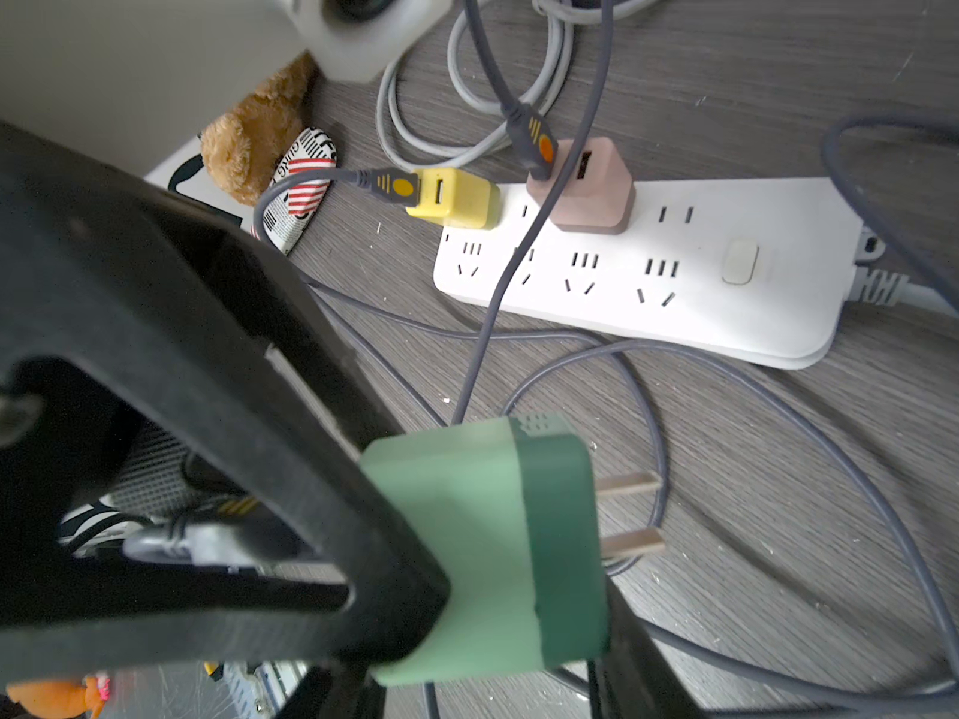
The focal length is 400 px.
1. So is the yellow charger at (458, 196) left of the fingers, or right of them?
Measured against the claw, the yellow charger at (458, 196) lies left.
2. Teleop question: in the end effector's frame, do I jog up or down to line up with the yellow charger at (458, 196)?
In the end effector's frame, pointing straight at the yellow charger at (458, 196) requires the gripper to move up.
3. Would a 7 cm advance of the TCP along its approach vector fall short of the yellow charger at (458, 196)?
Yes
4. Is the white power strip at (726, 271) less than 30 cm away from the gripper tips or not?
Yes
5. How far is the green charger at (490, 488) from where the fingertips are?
From the end effector fingertips to the green charger at (490, 488) it is 41 mm.
